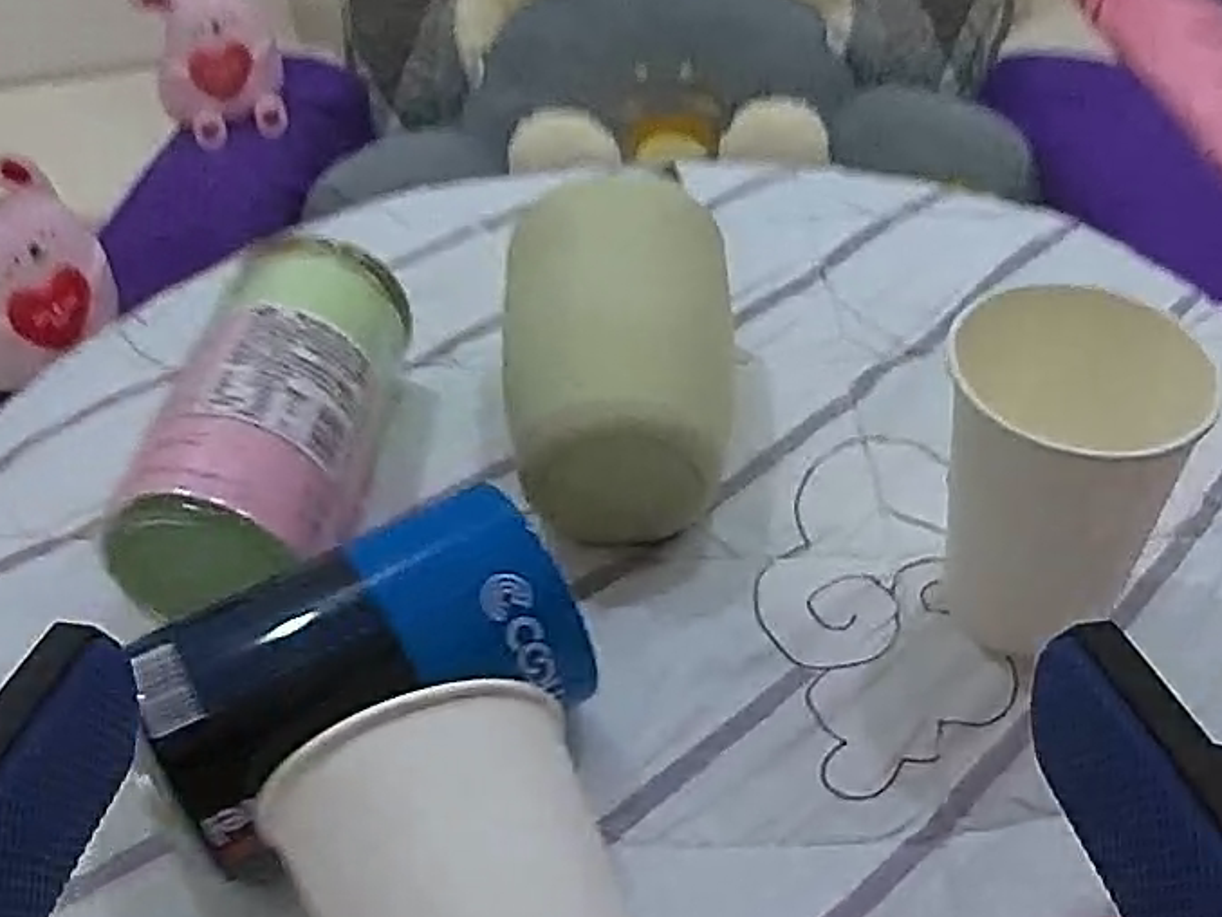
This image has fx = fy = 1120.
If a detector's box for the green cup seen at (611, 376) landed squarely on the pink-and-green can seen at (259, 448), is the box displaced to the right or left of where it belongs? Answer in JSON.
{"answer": "left"}
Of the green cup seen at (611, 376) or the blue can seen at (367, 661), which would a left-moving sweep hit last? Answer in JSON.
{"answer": "the blue can"}
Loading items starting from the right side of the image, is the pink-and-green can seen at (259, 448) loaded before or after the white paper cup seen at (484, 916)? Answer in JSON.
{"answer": "after"}
